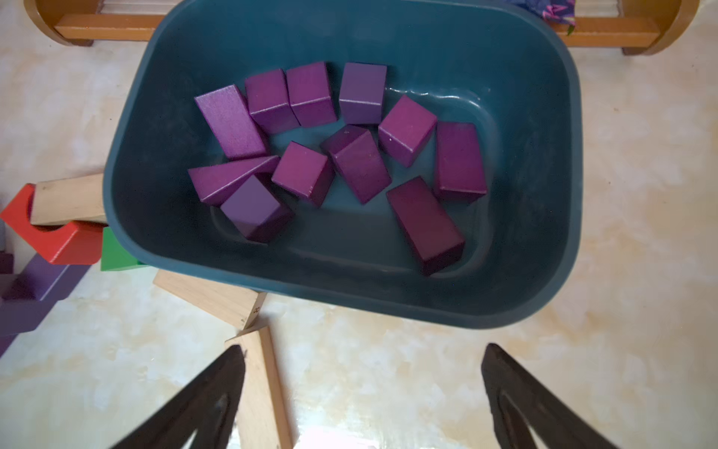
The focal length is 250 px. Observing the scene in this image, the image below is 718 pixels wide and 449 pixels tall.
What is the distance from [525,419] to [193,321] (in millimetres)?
205

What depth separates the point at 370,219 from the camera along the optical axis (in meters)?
0.187

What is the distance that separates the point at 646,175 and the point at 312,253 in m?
0.251

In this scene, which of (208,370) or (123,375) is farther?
(123,375)

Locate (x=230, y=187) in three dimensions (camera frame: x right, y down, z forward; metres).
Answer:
(-0.088, -0.018, 0.170)

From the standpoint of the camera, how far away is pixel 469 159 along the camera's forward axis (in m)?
0.173

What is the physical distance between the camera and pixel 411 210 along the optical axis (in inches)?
6.82

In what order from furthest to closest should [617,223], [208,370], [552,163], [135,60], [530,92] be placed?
[135,60] > [617,223] > [530,92] > [552,163] > [208,370]

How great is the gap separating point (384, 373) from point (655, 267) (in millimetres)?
198

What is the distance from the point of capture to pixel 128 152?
143 millimetres

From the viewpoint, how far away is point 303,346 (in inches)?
6.95

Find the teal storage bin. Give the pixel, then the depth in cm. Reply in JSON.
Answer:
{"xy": [350, 301], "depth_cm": 11.7}

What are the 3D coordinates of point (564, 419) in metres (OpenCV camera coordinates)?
(0.052, 0.049, 0.065)

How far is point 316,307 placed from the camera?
0.181 metres

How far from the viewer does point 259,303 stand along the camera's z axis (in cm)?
17.9

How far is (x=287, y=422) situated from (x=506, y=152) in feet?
0.756

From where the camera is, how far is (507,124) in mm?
181

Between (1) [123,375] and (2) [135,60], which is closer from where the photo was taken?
(1) [123,375]
